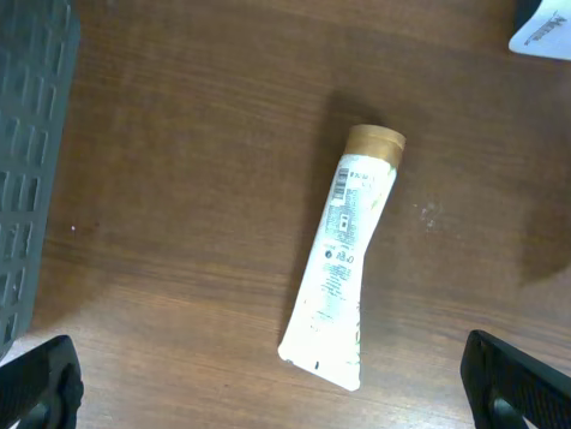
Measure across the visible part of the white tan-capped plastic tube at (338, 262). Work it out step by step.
True size ~ 21.2 cm
Endpoints: (317, 375), (364, 125)
Size in the image = sqrt((364 - 317)**2 + (375 - 125)**2) = 254 px
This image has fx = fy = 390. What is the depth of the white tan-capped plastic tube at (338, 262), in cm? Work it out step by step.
Depth = focal length * true size / size in the image = 390 * 21.2 / 254 = 32.6 cm
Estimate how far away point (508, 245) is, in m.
0.361
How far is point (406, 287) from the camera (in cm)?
35.8
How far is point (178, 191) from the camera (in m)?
0.355
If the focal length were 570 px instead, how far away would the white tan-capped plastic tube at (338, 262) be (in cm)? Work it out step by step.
Depth = focal length * true size / size in the image = 570 * 21.2 / 254 = 47.6 cm
